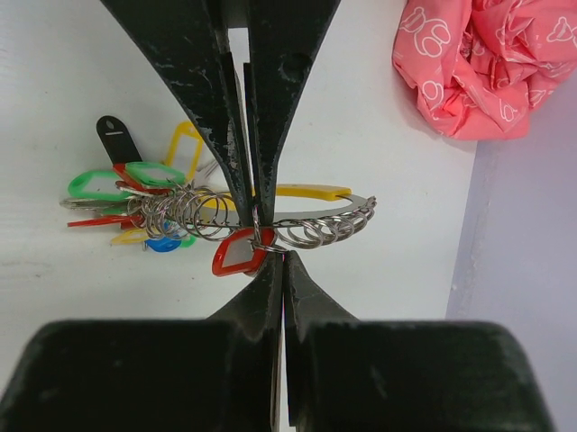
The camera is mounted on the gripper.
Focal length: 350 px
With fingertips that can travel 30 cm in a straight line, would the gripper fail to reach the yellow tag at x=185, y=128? nope
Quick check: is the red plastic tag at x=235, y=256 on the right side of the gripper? nope
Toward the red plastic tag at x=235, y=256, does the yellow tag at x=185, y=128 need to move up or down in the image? down
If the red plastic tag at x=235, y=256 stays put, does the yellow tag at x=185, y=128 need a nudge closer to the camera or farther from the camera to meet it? closer
